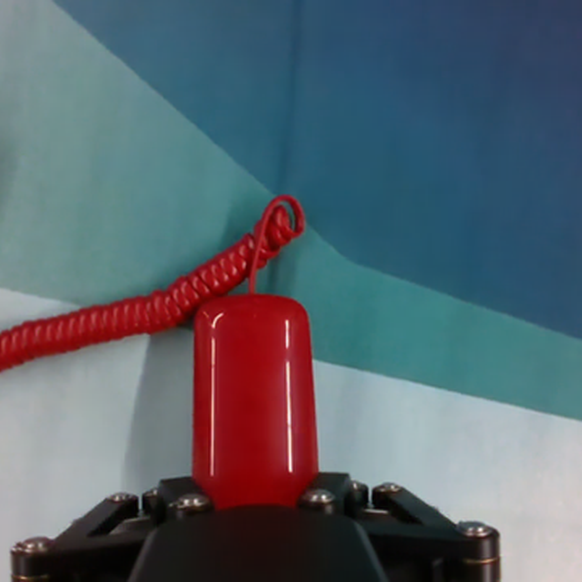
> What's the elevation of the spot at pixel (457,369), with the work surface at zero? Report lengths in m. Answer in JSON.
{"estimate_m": 0.000}
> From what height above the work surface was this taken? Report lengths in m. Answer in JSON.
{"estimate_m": 0.299}
